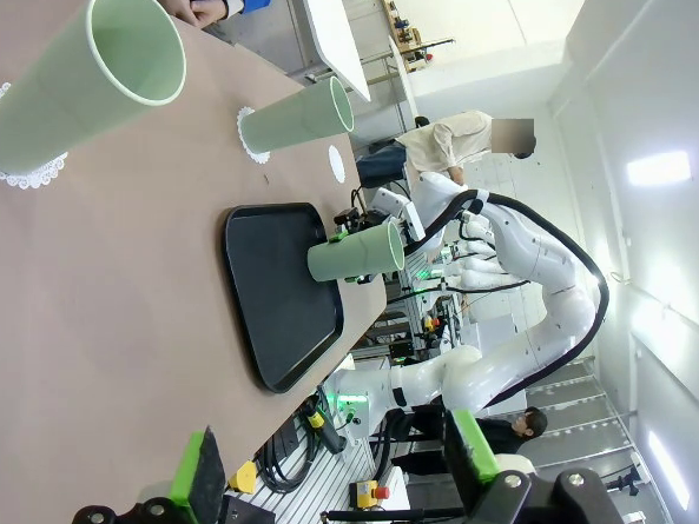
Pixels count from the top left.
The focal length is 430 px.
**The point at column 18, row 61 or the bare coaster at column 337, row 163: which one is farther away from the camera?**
bare coaster at column 337, row 163

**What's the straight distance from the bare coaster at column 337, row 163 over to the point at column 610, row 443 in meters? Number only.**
3.56

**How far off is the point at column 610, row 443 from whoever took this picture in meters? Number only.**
3.03

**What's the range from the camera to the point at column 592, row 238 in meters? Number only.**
3.98

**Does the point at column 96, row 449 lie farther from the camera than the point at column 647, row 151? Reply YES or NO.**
NO

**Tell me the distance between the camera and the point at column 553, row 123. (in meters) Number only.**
4.34

